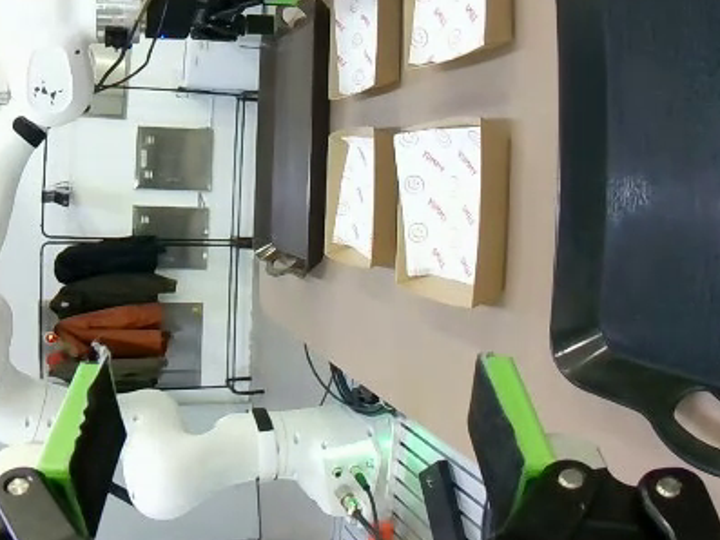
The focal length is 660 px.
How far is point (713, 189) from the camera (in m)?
0.292
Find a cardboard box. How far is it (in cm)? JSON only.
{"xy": [485, 292], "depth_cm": 48.0}
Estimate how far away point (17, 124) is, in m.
0.690
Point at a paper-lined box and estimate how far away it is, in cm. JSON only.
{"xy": [452, 165], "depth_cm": 51.6}
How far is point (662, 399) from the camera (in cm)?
30.0
